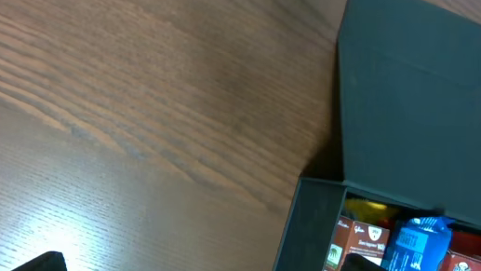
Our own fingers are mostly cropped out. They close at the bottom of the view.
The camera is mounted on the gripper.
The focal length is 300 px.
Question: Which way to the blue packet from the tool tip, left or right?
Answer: The side of the gripper that the blue packet is on is the right.

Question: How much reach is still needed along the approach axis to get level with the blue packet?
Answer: Along the gripper's pointing direction, the blue packet lies ahead of the fingertips by 5.3 inches.

